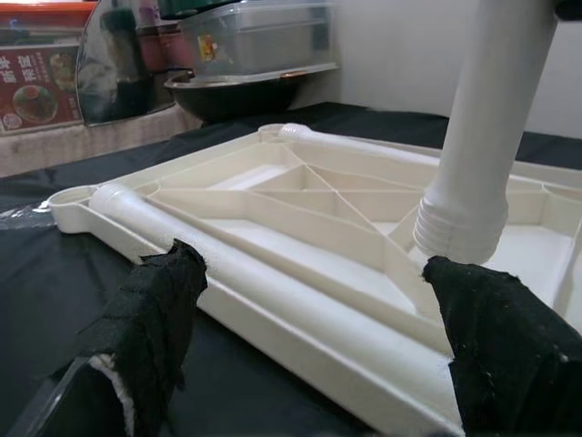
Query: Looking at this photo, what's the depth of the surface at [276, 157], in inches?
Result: about 21 in
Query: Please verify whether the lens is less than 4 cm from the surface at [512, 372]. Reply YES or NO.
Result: NO
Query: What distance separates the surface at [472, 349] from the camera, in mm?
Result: about 81 mm
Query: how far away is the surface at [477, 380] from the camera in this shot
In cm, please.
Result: about 8 cm
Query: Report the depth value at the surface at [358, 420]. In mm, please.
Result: about 184 mm
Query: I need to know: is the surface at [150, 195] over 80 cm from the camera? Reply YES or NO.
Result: NO
